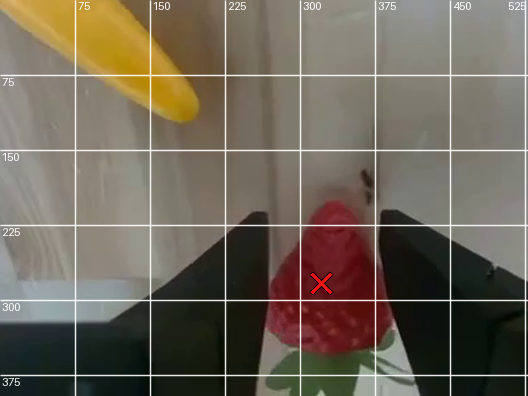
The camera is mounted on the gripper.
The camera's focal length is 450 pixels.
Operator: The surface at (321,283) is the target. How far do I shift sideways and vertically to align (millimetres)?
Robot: 1 left; 8 down
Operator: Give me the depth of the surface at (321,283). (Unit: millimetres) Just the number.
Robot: 102
